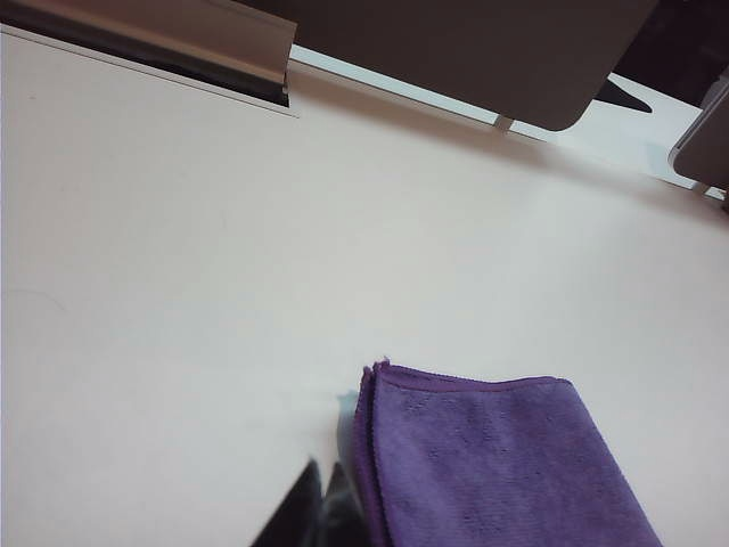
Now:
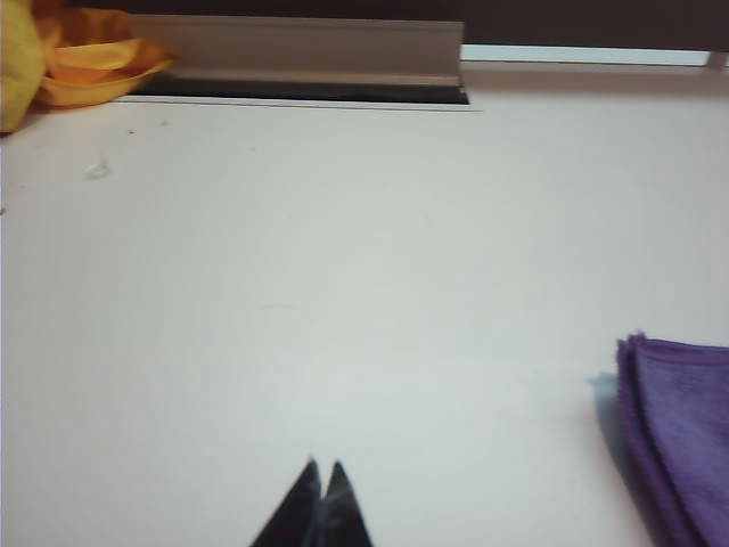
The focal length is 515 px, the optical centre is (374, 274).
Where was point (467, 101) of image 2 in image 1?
[287, 104]
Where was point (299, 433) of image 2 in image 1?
[26, 439]
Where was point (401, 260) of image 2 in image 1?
[184, 258]
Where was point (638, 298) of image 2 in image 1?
[394, 325]
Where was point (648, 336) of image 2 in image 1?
[391, 363]
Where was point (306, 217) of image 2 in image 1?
[84, 191]
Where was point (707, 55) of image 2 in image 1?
[497, 116]
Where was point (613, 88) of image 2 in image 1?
[417, 126]
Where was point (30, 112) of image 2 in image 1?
out of view
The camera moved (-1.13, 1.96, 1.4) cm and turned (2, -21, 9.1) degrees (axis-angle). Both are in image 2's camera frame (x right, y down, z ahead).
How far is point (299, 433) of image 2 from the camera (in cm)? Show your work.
In image 1: (26, 439)
Lens distortion: small
With the camera's turn undone = (26, 439) rotated by (-2, 21, -9.1) degrees = (278, 466)
Parallax in y = 466 - 433 = 33 px
Pixels from centre = 466 - 274 = 192 px
Depth = (focal length · move down - pixels from centre · move ahead) / parallax = (515 · 1.96 - 192 · 1.4) / 33 = (1009.4 - 268.8) / 33 = 740.6 / 33 = 22.4 cm
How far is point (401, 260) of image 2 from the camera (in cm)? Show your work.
In image 1: (184, 258)
Lens distortion: small
With the camera's turn undone = (184, 258) rotated by (-2, 21, -9.1) degrees = (381, 290)
Parallax in y = 290 - 260 = 30 px
Pixels from centre = 290 - 274 = 16 px
Depth = (focal length · move down - pixels from centre · move ahead) / parallax = (515 · 1.96 - 16 · 1.4) / 30 = (1009.4 - 22.4) / 30 = 987 / 30 = 32.9 cm
